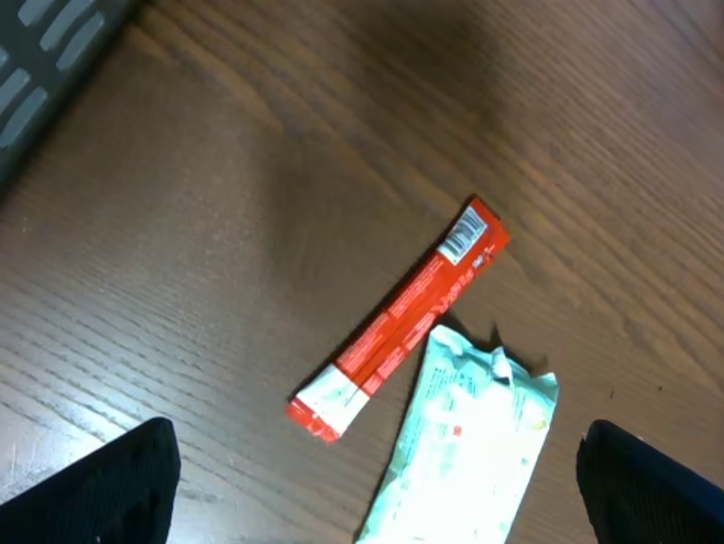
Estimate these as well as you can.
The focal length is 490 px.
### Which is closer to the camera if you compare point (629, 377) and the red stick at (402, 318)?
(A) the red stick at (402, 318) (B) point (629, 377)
A

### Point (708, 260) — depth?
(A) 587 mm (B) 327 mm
B

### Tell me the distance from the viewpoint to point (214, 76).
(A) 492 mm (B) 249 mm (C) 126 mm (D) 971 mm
B

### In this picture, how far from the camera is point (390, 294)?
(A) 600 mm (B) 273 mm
B

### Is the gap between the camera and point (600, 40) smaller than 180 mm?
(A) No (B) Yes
A

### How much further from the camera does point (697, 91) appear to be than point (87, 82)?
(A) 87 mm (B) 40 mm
A

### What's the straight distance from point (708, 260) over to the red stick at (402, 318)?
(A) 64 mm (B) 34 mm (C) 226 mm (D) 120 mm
C

